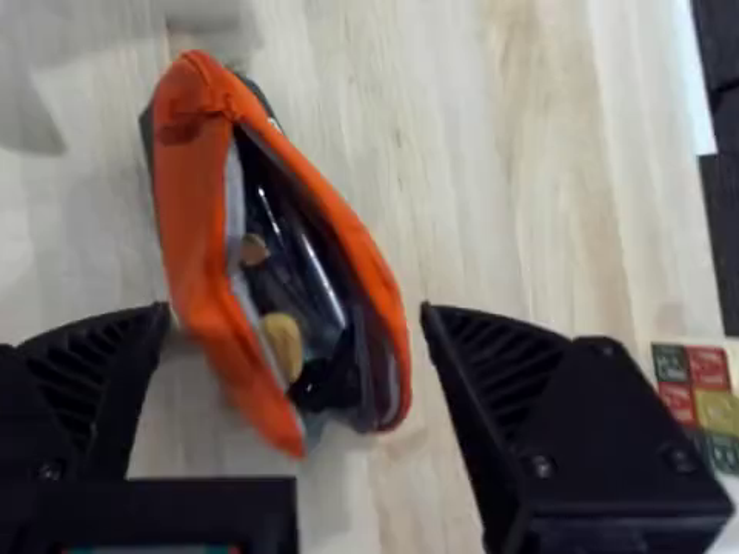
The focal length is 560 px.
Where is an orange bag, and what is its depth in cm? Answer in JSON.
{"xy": [237, 183], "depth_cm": 27.1}
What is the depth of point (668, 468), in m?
0.108
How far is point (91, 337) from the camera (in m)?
0.161
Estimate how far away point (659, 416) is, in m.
0.120
